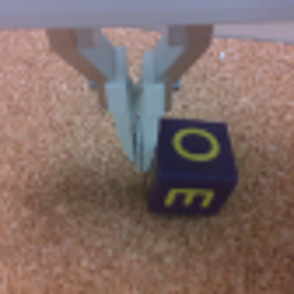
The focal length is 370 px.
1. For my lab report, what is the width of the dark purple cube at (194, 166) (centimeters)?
3.3
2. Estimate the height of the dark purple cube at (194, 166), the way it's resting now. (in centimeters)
3.8
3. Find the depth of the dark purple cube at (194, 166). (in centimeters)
16.0
